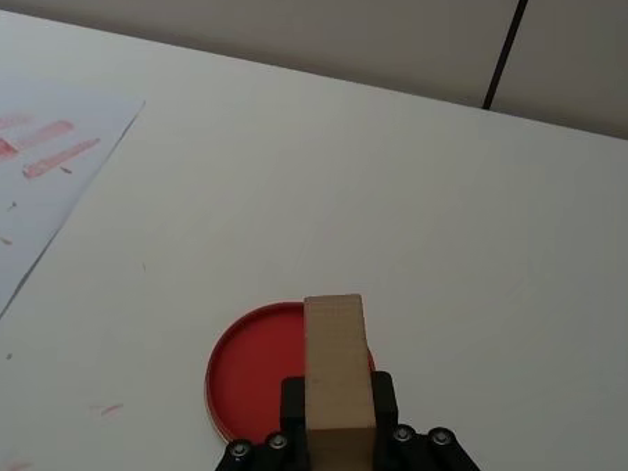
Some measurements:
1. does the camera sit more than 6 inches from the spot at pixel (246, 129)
Yes
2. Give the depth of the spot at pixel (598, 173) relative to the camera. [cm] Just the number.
30.9
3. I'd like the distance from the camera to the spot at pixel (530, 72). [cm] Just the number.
34.1
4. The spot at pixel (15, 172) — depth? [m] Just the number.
0.288
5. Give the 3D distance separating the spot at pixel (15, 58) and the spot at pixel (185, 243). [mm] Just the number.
183
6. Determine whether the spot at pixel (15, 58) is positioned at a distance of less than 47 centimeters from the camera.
Yes
